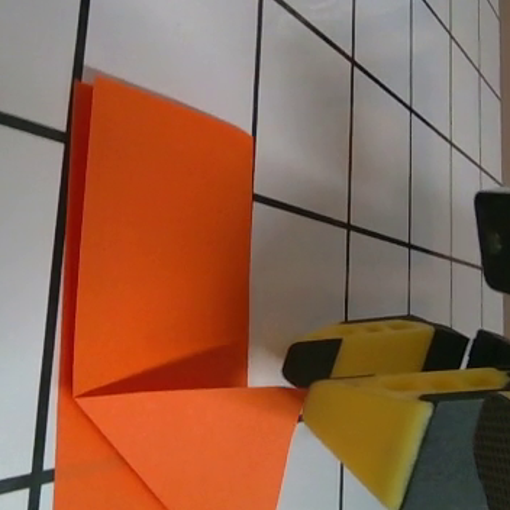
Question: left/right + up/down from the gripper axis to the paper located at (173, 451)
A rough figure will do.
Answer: left by 1 centimetre / down by 9 centimetres

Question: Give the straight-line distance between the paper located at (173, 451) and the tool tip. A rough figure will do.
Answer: approx. 12 centimetres

